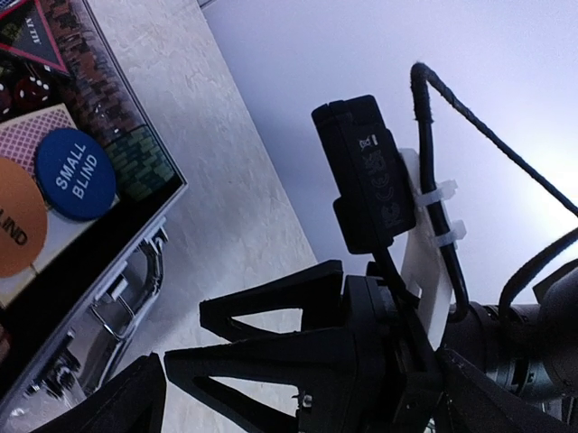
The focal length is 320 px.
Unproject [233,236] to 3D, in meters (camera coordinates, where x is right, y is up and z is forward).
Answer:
(-0.054, -0.019, 0.300)

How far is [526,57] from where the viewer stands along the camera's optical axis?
0.44 m

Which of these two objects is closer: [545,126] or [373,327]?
[373,327]

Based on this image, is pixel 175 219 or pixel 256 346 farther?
pixel 175 219

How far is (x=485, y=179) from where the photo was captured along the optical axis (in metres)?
0.53

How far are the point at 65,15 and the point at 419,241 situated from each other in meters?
0.20

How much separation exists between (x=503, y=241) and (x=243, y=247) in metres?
0.54

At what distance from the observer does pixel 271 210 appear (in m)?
0.42

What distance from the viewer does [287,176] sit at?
597 millimetres

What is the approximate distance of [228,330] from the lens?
154mm

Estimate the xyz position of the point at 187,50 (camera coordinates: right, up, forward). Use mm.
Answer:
(-125, 203, 340)

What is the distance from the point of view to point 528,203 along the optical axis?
0.52 meters

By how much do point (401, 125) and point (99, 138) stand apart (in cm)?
50.8

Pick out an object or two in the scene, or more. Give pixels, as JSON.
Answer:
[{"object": "dark triangular marker", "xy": [36, 32]}]

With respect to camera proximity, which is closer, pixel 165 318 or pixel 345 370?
pixel 345 370

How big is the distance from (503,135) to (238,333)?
58.4 cm

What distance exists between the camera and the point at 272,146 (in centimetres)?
58.9

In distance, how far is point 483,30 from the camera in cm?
44.8
